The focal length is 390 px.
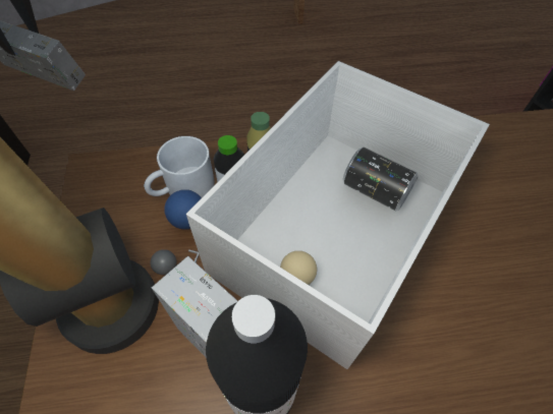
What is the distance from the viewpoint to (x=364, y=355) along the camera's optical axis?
558 millimetres

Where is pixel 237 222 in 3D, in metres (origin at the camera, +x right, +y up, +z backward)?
(-0.061, -0.024, -0.623)

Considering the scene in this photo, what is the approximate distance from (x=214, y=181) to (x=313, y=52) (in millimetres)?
2037

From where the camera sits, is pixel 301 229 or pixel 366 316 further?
pixel 301 229

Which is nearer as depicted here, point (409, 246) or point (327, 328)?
point (327, 328)

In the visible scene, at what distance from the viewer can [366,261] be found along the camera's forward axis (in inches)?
25.18

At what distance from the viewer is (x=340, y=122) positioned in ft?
2.47

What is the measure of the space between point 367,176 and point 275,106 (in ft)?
5.40

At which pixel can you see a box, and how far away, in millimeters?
(34, 55), 700 millimeters

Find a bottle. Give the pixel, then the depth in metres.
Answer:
(258, 359), 0.291 metres

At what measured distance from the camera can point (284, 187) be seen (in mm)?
724

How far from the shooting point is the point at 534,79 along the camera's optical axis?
2381mm

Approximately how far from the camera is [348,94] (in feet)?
2.28

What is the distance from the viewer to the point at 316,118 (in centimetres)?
69.4

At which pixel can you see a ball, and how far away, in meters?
(163, 261), 0.598 meters

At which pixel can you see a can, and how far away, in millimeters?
(379,178), 655 millimeters

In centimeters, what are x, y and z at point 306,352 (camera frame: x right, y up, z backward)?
(2.5, -12.4, -33.3)

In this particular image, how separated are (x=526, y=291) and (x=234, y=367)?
53.1cm

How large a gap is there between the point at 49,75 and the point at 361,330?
2.396 ft

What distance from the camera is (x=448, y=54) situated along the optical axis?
2514mm

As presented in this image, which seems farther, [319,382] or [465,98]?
[465,98]
